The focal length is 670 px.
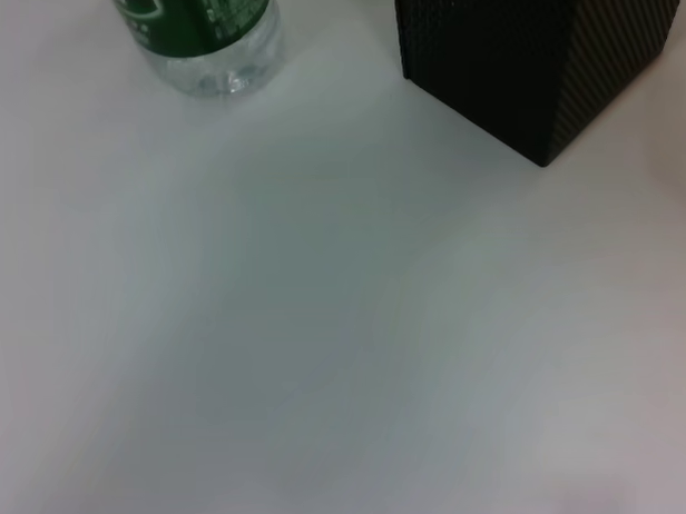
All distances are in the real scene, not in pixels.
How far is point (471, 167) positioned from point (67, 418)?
0.167 meters

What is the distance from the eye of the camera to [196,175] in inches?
10.54

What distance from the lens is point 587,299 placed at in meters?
0.221

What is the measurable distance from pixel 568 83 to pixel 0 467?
22.1 cm

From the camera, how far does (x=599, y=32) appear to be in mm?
200

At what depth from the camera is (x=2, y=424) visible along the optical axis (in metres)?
0.233

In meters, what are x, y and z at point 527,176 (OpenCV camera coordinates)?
(0.067, -0.029, 0.244)

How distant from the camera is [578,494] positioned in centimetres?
19.5

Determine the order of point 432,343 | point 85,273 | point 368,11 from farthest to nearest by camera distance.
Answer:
point 368,11, point 85,273, point 432,343

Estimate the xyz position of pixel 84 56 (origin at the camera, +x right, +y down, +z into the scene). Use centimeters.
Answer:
(-11.6, -9.1, 30.7)

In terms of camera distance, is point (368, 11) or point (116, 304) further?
point (368, 11)

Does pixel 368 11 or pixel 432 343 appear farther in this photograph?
pixel 368 11

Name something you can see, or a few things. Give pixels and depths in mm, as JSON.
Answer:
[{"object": "bottle", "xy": [198, 36], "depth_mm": 248}, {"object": "pen holder", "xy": [527, 57], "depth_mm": 206}]

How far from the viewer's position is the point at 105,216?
0.871 feet

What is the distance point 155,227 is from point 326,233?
67mm

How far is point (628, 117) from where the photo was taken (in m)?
0.249

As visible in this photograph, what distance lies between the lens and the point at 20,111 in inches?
11.72

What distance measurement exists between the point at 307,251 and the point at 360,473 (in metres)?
0.080
